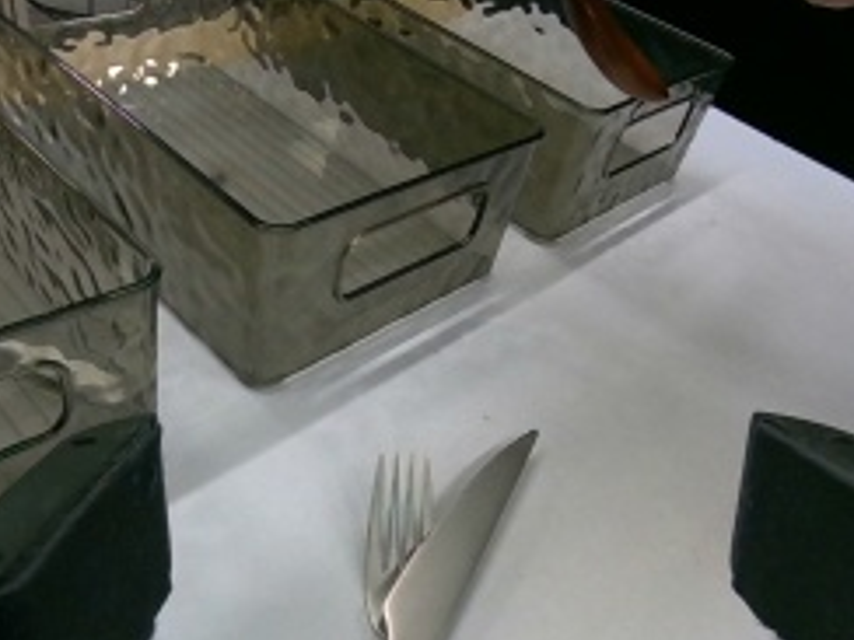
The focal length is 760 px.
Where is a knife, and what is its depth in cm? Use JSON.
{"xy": [425, 596], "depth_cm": 24.1}
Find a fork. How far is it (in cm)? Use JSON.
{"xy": [400, 519], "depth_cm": 26.7}
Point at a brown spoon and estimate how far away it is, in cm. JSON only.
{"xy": [617, 54], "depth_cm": 27.5}
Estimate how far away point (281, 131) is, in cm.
43.1
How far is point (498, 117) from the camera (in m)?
0.337
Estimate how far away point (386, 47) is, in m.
0.366
